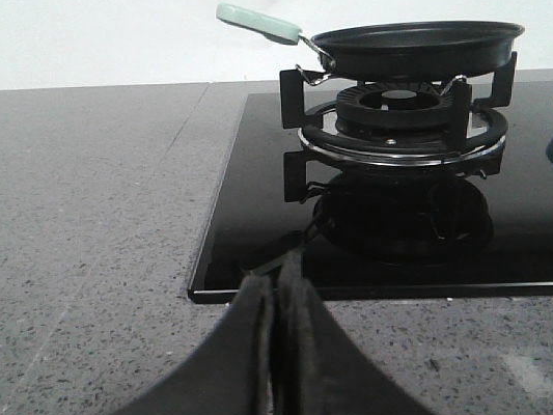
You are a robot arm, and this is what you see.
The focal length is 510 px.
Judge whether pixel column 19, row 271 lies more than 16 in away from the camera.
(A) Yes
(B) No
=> B
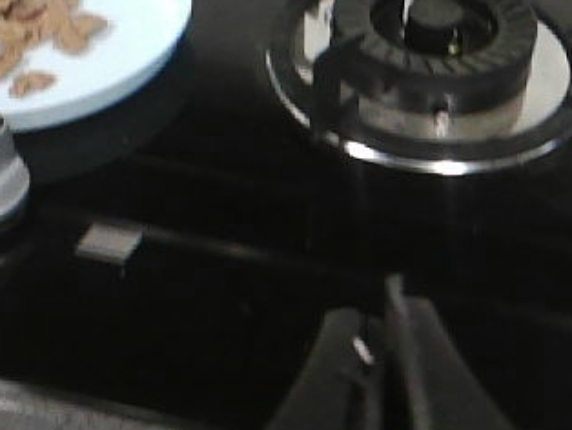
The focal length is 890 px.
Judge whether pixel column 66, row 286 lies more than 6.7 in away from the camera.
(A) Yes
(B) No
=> A
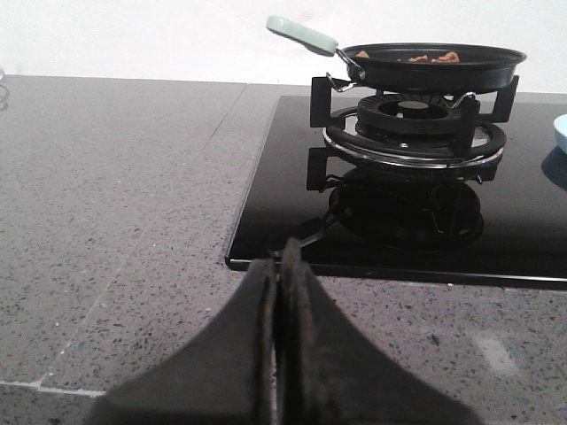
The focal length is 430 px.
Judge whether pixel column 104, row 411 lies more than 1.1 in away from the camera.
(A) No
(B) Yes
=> B
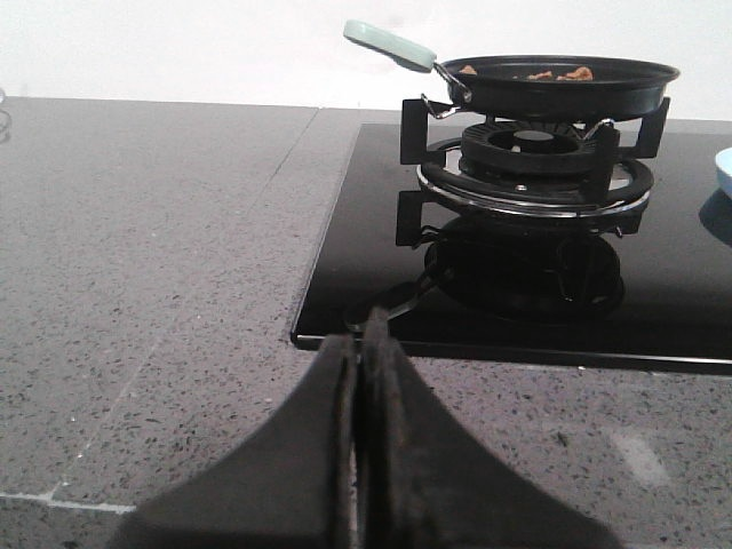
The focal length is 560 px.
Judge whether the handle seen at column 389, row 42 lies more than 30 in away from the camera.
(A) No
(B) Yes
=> A
